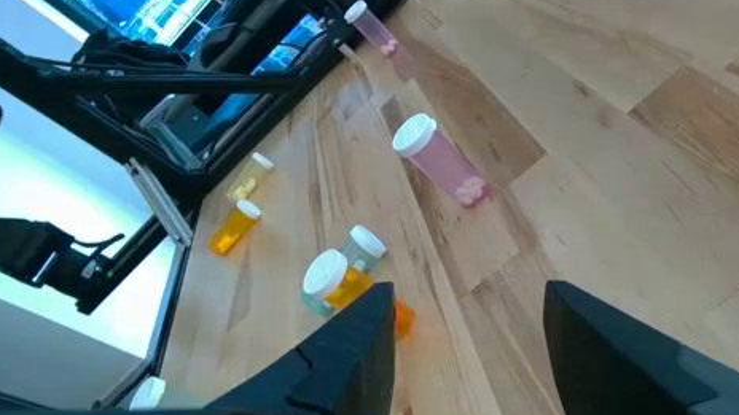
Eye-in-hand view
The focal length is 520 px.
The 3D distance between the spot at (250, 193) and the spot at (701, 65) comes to 51 cm.
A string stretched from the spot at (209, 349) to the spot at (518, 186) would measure 32 cm.
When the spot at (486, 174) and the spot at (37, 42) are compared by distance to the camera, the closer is the spot at (486, 174).
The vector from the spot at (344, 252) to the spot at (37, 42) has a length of 273 cm.
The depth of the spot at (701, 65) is 24 cm.
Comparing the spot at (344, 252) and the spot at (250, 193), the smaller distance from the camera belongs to the spot at (344, 252).
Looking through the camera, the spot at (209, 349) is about 47 cm away.
